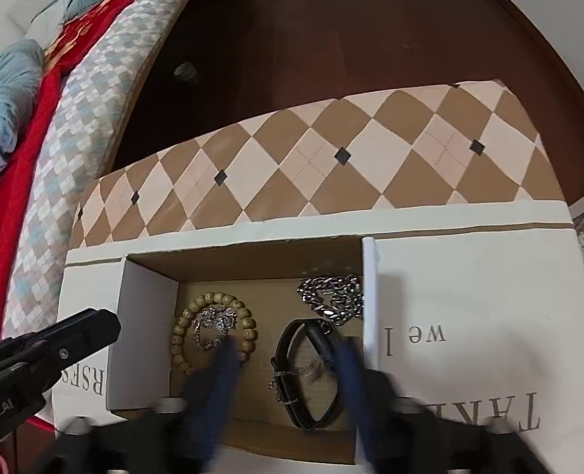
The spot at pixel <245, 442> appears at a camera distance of one hundred fifty-four millimetres.
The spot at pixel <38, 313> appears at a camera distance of three hundred sixty-one millimetres.
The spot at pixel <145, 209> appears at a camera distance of three hundred twenty-eight millimetres.
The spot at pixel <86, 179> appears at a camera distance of four hundred sixty-five millimetres.
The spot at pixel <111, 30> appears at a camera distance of six hundred twenty-five millimetres.
